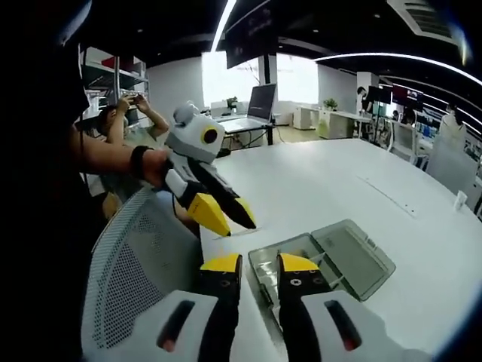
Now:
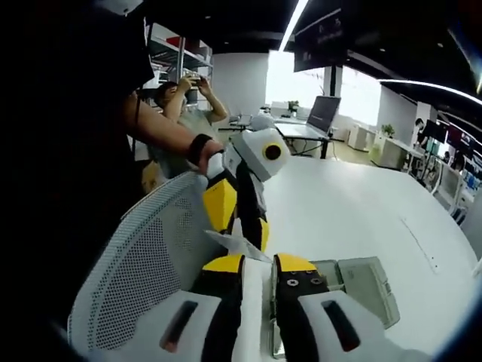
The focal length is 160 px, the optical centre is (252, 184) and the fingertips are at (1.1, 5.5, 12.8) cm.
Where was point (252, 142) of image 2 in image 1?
[187, 136]
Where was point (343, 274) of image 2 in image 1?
[321, 244]
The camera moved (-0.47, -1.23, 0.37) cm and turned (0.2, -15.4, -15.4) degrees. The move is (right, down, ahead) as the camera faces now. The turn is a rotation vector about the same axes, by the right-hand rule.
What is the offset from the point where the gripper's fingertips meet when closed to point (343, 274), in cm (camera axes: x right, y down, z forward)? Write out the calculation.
Same point in image 1: (321, 244)
Lens distortion: too large to triangulate
Estimated depth ~ 20.5 cm
Right of the camera ~ 15.2 cm
Down from the camera ~ 15.3 cm
Offset = (right, down, depth) - fingertips = (15.2, 15.3, 20.5) - (1.1, 5.5, 12.8) = (14.1, 9.8, 7.7) cm
Between the fingers? no
